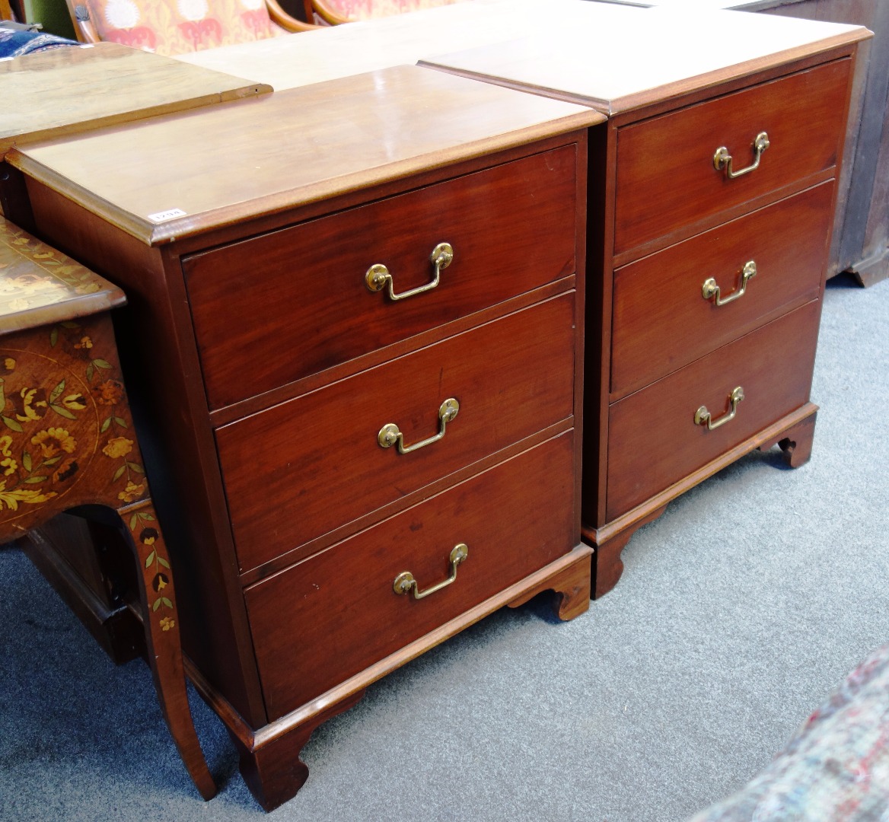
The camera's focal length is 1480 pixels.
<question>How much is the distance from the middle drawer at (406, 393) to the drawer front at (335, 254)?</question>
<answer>About 0.7 feet.</answer>
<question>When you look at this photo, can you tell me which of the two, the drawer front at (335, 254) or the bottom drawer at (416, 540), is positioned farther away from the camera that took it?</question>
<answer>The bottom drawer.</answer>
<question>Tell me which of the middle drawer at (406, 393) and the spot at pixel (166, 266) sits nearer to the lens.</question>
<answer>The spot at pixel (166, 266).</answer>
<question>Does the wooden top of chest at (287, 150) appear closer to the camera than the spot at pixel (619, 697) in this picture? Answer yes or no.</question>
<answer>Yes.</answer>
